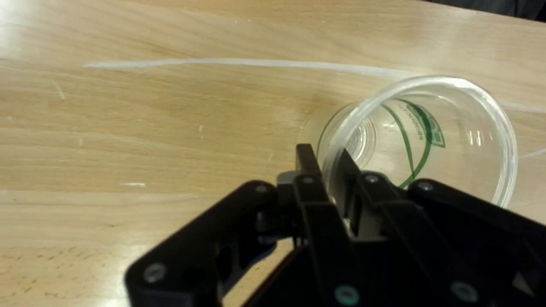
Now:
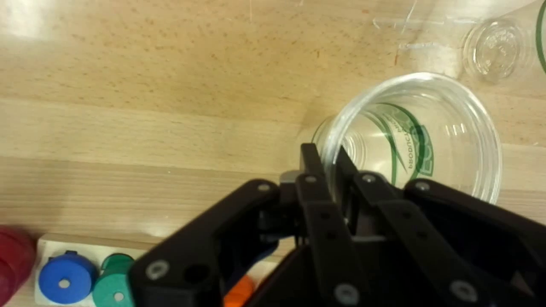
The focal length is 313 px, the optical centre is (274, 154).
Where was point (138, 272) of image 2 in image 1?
on the gripper
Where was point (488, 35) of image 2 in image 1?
hidden
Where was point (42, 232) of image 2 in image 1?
out of view
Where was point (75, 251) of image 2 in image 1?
out of view
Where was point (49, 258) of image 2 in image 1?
out of view
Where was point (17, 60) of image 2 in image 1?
out of view
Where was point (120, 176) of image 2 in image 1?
out of view
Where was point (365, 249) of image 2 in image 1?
on the gripper
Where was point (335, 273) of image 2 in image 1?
on the gripper
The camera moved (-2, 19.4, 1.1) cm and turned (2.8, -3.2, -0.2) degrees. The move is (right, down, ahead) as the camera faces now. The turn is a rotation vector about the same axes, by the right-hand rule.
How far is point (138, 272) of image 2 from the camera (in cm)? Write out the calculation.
Same point in image 1: it moves with the camera, so can't triangulate
Estimated depth ≈ 7.7 cm
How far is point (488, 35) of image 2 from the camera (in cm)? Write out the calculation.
Same point in image 1: hidden, so can't triangulate
Estimated depth ≈ 26.8 cm
